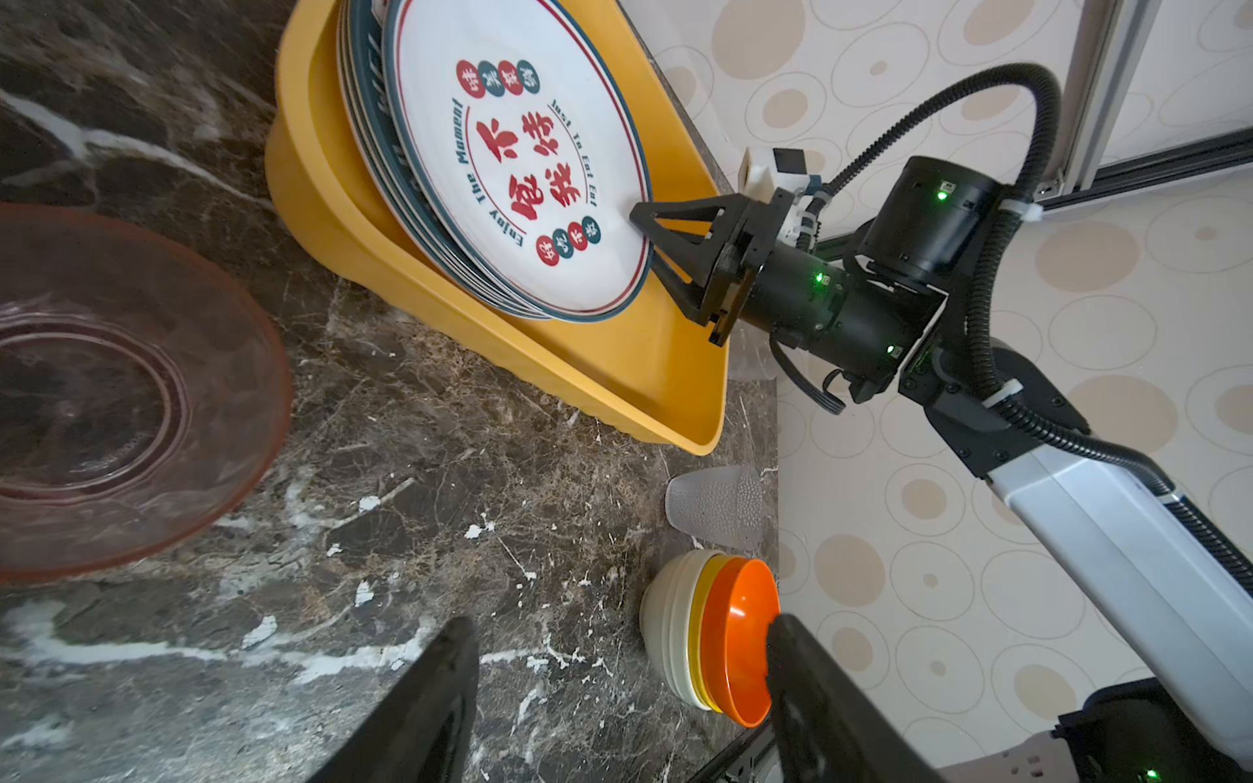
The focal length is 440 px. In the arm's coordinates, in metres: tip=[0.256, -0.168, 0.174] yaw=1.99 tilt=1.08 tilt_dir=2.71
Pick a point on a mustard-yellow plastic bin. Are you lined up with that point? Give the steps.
Mustard-yellow plastic bin: pixel (637, 368)
Going straight down, the gripper lands at: (294, 557)
Gap right in the picture ~ 0.261 m
Gap up in the picture ~ 0.119 m
Picture right, in the arm's axes = (cos(yaw), sin(yaw)) = (cos(1.99), sin(1.99)) = (-0.407, 0.913)
Picture up, in the arm's axes = (-sin(yaw), cos(yaw)) = (-0.913, -0.407)
Move = gap right * picture right + gap up * picture up = 0.261 * (-0.407, 0.913) + 0.119 * (-0.913, -0.407) = (-0.215, 0.190) m
Goal = tip + move = (0.256, -0.168) + (-0.215, 0.190) = (0.041, 0.022) m
Distance to move = sqrt((-0.215)**2 + 0.190**2) = 0.287 m
Lined up (within 0.02 m)? 0.287 >= 0.02, so no
